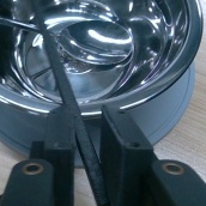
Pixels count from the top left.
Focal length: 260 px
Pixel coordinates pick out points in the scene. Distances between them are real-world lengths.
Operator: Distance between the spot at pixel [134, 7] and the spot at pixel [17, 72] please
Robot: Straight line: 9.0 cm.
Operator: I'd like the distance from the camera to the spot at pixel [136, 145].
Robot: 7.7 cm from the camera.
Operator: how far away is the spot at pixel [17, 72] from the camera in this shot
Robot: About 16.6 cm from the camera.
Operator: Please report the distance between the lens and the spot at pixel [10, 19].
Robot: About 15.3 cm from the camera.
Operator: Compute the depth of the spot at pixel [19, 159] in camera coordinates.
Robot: I'd estimate 15.1 cm.
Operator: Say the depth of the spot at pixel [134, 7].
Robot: It's 18.3 cm away.
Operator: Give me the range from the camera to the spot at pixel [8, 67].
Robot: I'd say 16.1 cm.
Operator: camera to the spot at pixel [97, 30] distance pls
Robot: Looks like 17.9 cm.
